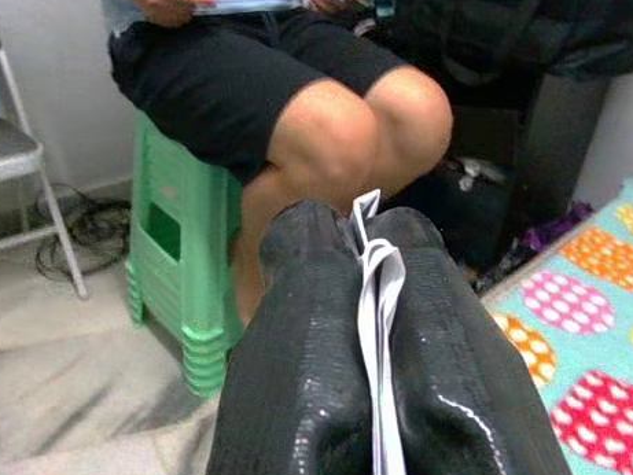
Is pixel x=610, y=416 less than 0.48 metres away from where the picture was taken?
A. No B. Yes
A
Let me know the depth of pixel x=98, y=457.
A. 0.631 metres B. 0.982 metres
B
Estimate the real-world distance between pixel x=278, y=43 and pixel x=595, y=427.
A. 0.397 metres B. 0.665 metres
B
